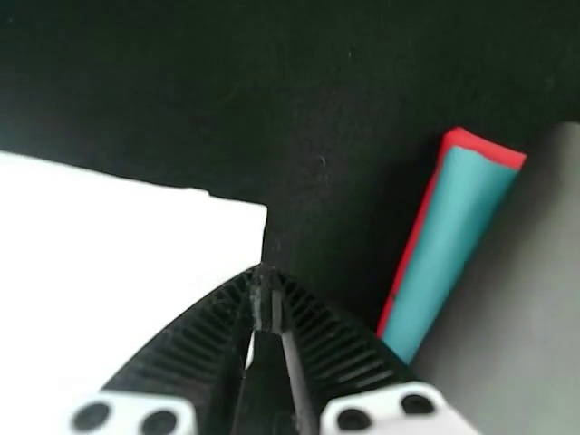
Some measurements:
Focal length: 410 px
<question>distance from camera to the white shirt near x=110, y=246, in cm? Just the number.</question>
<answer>14.1</answer>
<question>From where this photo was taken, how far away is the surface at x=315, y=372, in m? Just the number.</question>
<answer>0.087</answer>
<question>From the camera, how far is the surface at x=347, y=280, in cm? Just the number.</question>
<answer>15.0</answer>
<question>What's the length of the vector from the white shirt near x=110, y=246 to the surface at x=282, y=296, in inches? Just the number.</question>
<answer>2.6</answer>
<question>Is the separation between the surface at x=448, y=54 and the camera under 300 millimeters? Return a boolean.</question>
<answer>true</answer>
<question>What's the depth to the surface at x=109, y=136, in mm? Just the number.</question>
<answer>137</answer>
